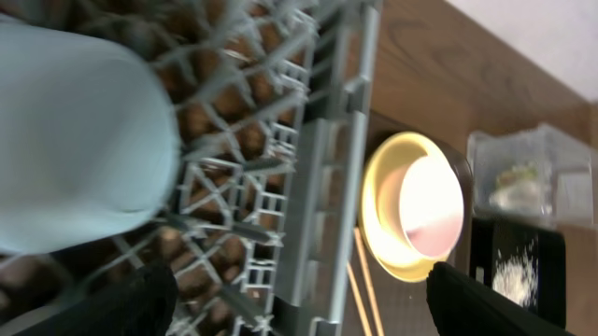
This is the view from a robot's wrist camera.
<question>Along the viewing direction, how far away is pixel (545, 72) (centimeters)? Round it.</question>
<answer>69 centimeters</answer>
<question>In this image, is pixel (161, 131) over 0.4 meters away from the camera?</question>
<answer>no</answer>
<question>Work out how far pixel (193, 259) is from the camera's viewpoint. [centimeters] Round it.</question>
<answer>25 centimeters</answer>
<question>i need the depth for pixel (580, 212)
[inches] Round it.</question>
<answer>23 inches</answer>
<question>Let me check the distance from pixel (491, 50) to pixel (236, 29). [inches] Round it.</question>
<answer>20 inches</answer>
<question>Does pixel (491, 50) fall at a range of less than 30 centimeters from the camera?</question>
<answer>no</answer>
